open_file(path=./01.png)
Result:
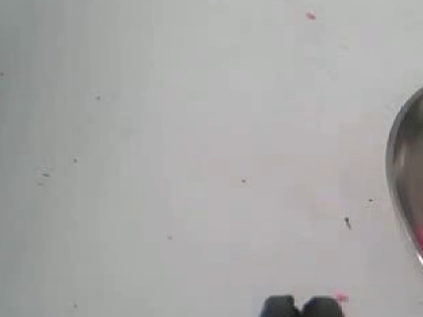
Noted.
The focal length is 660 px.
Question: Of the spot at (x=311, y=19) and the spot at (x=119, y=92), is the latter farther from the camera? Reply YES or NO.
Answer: NO

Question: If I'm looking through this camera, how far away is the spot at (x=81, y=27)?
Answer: Looking through the camera, the spot at (x=81, y=27) is about 41.5 cm away.

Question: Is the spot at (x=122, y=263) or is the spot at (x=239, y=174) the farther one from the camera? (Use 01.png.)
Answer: Comparing the spot at (x=122, y=263) with the spot at (x=239, y=174), the object at greater depth is the spot at (x=239, y=174).

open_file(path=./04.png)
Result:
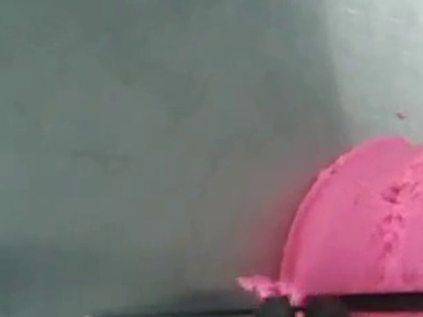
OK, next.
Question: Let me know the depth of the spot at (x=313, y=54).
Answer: The camera sees the spot at (x=313, y=54) at a depth of 15.6 cm.

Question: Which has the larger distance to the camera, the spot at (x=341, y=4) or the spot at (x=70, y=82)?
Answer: Between the spot at (x=341, y=4) and the spot at (x=70, y=82), the one lying at greater depth is the spot at (x=341, y=4).

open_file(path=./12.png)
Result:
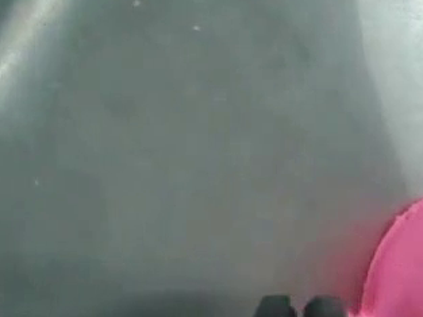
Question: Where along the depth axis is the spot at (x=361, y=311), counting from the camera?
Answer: In camera coordinates, the spot at (x=361, y=311) has a depth of 15.3 cm.

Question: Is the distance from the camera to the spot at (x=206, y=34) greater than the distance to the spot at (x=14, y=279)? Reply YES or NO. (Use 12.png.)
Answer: YES

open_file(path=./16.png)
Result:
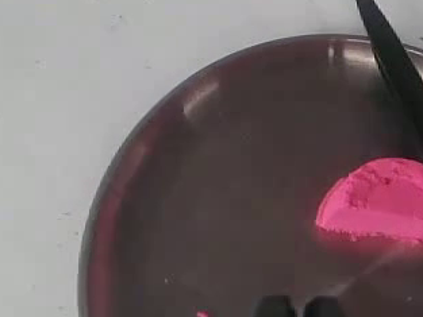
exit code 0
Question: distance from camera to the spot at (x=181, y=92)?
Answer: From the lens, the spot at (x=181, y=92) is about 34.8 cm away.

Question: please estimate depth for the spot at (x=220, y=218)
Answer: The picture puts the spot at (x=220, y=218) at a depth of 33.4 cm.

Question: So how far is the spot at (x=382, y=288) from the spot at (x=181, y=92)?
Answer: The straight-line distance between the spot at (x=382, y=288) and the spot at (x=181, y=92) is 14.3 cm.

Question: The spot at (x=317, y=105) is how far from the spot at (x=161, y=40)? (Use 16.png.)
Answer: The distance from the spot at (x=161, y=40) to the spot at (x=317, y=105) is 9.4 cm.

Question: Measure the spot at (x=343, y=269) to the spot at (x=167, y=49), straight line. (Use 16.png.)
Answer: The straight-line distance between the spot at (x=343, y=269) and the spot at (x=167, y=49) is 15.5 cm.

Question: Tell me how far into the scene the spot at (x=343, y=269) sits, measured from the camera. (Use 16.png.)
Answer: The camera is separated from the spot at (x=343, y=269) by 32.5 cm.

